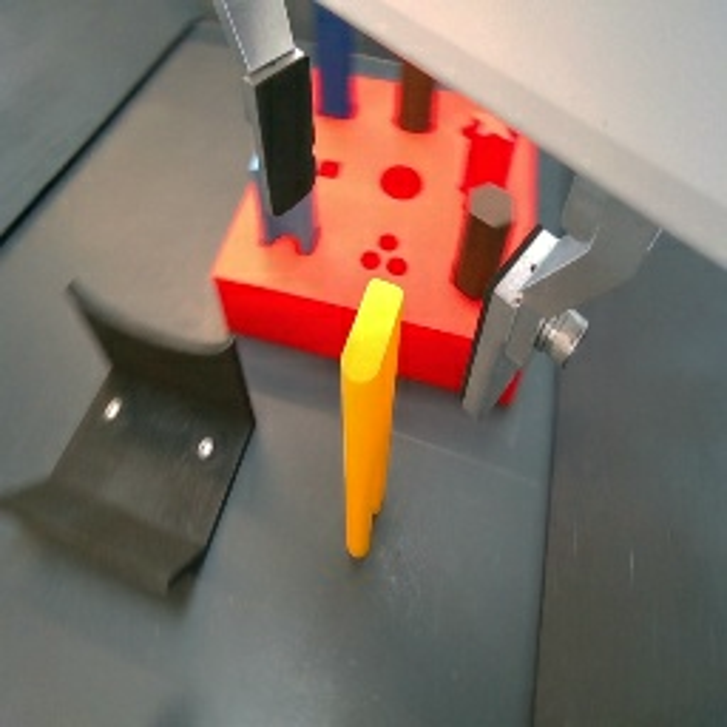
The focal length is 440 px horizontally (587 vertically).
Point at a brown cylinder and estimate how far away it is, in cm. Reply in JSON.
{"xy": [489, 220], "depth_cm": 27.6}
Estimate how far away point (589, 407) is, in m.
0.30
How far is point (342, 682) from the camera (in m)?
0.25
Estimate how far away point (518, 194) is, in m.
0.36
